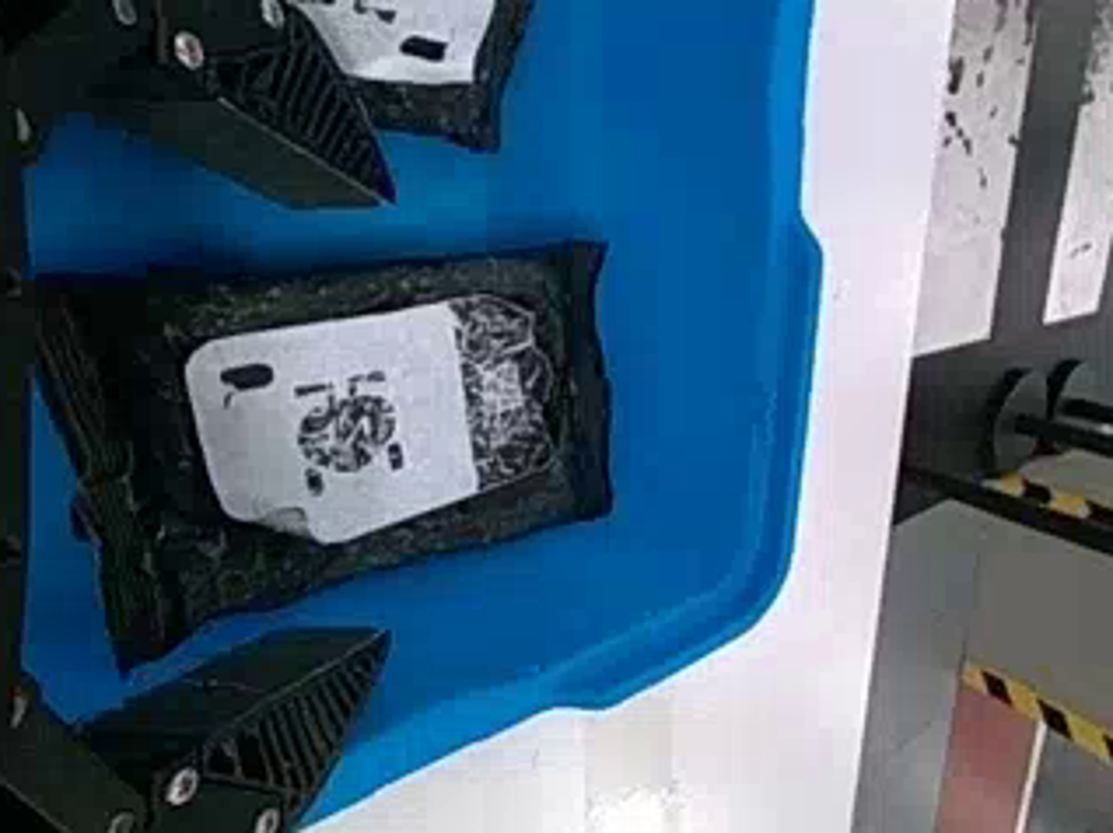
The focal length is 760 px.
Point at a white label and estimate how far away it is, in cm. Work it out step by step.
Pixel: (327, 400)
Edge pixels: (204, 451), (464, 412)
Size in pixels = sqrt((464 - 204)**2 + (451 - 412)**2) = 263 px
Physical size ~ 6.3 cm
Depth = focal length * physical size / size in pixels = 760 * 6.3 / 263 = 18.2 cm
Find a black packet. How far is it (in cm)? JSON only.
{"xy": [197, 568], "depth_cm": 17.4}
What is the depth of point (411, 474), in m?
0.203
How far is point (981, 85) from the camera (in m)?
1.727
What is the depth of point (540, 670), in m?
0.194
